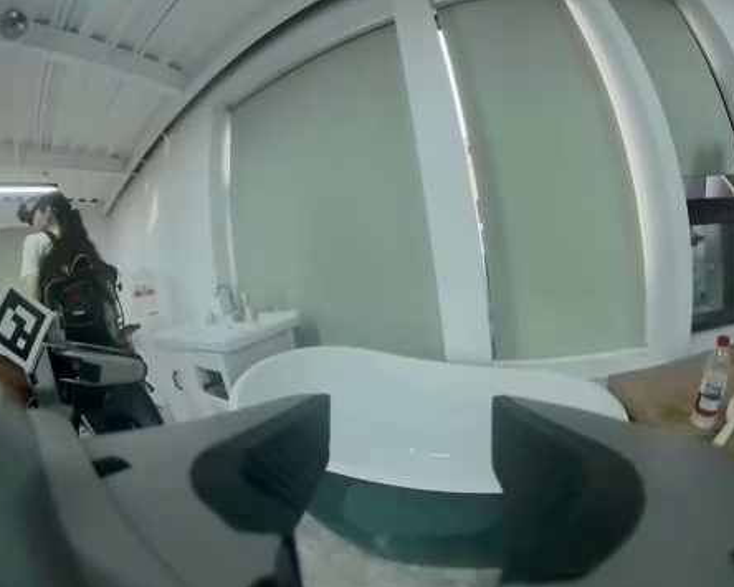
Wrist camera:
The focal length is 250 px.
Check which of the spot at pixel column 455, row 260 and the spot at pixel column 359, row 171 is farther from the camera.

the spot at pixel column 359, row 171

Tell me the distance from the viewpoint to the spot at pixel column 243, row 184.

1.7 meters

I need to know which is nearer the camera, the spot at pixel column 577, row 359 or the spot at pixel column 262, row 93.

the spot at pixel column 577, row 359

Next: the spot at pixel column 288, row 169 or the spot at pixel column 238, row 242, which is closer to the camera?

the spot at pixel column 288, row 169

I'd like to know the distance between the spot at pixel column 359, row 171 and the spot at pixel column 238, row 242.

1.1 meters

